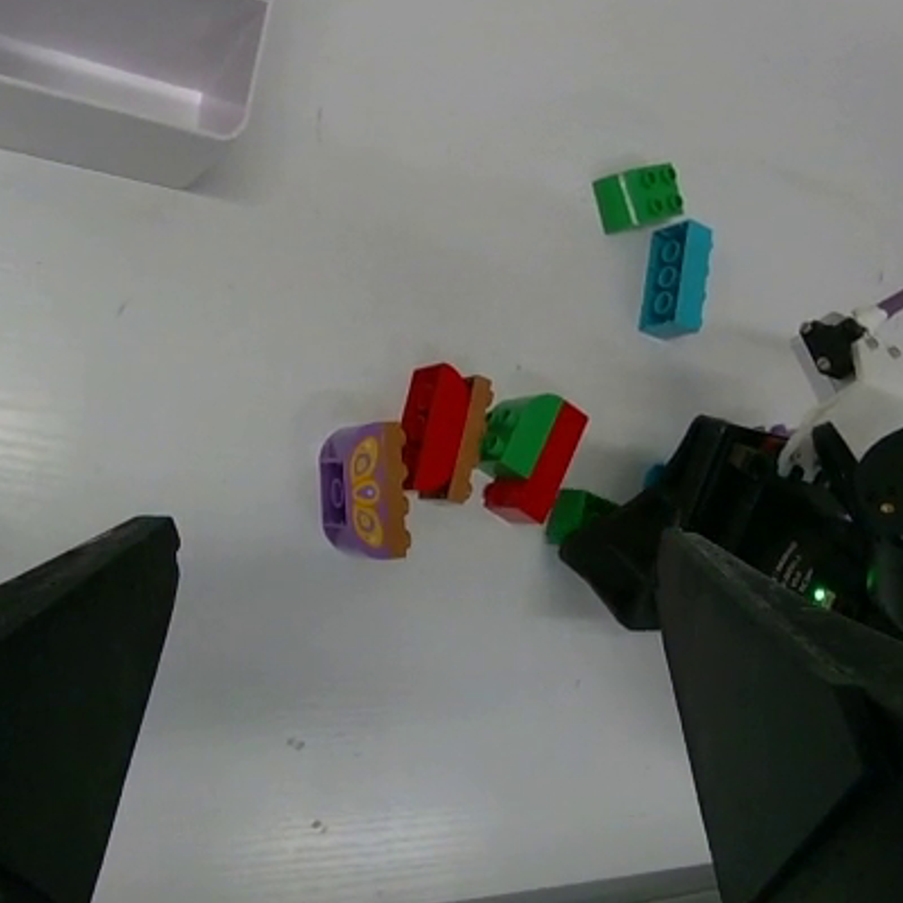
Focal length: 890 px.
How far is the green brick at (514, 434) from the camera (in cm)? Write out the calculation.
True span: about 4.3 cm
Endpoints: (495, 477), (530, 399)
Span in pixels = sqrt((530 - 495)^2 + (477 - 399)^2) = 85 px
Distance = focal length * true span / span in pixels = 890 * 4.3 / 85 = 45.0 cm
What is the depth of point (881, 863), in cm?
7.2
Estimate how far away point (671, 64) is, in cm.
55.2
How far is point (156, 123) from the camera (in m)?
0.327
